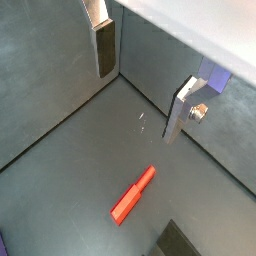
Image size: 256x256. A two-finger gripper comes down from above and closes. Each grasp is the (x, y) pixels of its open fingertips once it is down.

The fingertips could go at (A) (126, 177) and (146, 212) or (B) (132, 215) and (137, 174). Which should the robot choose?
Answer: A

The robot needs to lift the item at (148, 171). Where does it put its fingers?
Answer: [[127, 183], [143, 206]]

